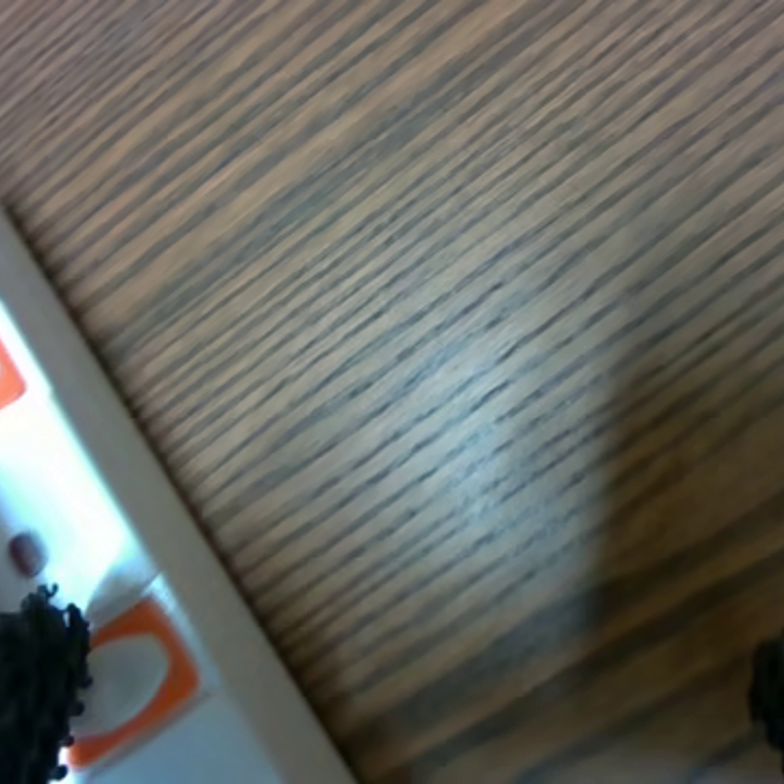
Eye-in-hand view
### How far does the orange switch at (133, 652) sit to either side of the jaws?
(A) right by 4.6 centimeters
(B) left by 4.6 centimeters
(B) left by 4.6 centimeters

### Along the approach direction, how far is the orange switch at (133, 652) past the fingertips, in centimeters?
0.8 centimeters.

